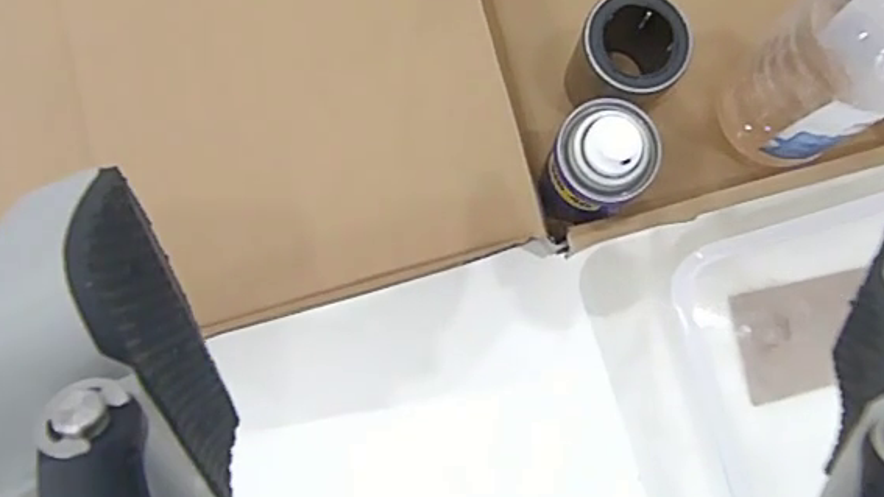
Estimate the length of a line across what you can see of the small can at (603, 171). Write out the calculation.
Actual span ≈ 4.1 cm
Edge pixels: (560, 128), (632, 200)
Apparent span = √((632 − 560)² + (200 − 128)²) = 102 px
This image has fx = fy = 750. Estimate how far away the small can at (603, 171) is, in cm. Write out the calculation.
Distance = focal length × actual span ÷ apparent span = 750 × 4.1 ÷ 102 = 30.1 cm
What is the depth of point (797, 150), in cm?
36.2
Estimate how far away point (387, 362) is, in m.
0.39
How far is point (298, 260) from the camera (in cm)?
34.0
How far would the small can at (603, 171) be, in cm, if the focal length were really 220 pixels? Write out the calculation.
Distance = focal length × actual span ÷ apparent span = 220 × 4.1 ÷ 102 = 8.8 cm
